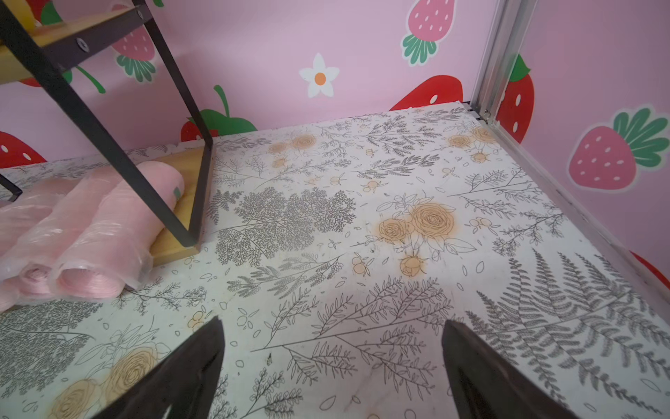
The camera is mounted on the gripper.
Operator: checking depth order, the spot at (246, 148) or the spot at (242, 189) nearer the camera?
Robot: spot at (242, 189)
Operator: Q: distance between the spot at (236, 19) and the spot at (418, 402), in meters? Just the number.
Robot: 0.467
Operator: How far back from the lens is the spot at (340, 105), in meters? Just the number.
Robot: 0.411
